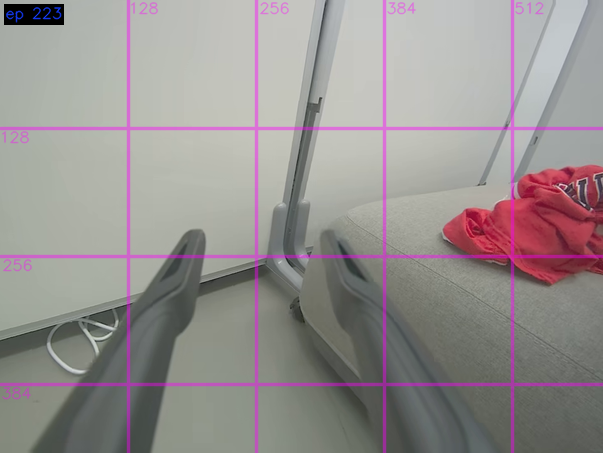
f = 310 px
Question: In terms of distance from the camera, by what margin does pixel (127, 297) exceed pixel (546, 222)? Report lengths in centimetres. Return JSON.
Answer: {"answer_cm": 22.4}

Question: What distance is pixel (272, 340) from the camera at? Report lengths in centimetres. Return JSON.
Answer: {"answer_cm": 69.7}

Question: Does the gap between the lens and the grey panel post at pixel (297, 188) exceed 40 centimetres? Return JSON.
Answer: {"answer": true}

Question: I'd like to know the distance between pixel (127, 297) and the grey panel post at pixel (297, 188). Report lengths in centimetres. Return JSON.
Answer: {"answer_cm": 47.4}

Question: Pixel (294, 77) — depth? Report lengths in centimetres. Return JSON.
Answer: {"answer_cm": 64.2}

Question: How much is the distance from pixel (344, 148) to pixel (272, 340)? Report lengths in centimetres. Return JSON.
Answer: {"answer_cm": 51.9}

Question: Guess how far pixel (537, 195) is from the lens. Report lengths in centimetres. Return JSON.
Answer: {"answer_cm": 40.5}

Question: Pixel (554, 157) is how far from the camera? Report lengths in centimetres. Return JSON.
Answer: {"answer_cm": 120.3}

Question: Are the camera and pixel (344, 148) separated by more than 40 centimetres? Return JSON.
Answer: {"answer": true}

